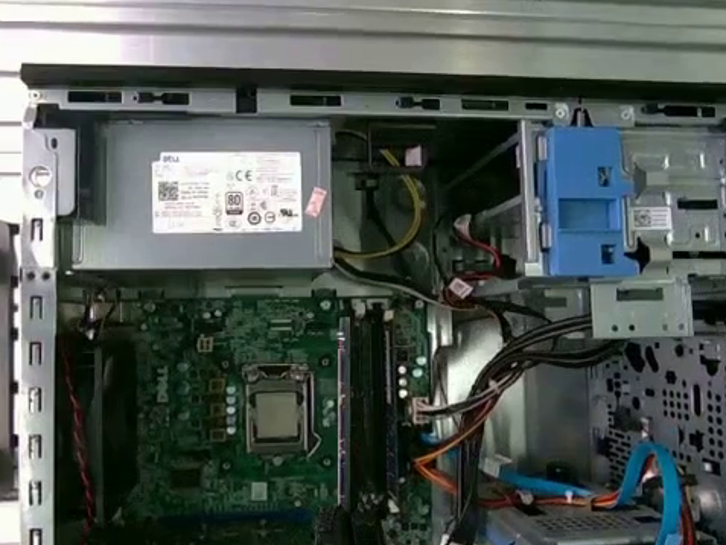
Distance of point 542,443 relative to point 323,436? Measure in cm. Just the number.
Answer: 18.7
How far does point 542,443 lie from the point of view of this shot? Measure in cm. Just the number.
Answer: 50.6
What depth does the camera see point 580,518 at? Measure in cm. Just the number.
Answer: 39.3
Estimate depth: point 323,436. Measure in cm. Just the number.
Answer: 45.2
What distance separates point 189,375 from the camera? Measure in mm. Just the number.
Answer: 439
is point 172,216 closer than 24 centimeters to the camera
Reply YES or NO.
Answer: NO
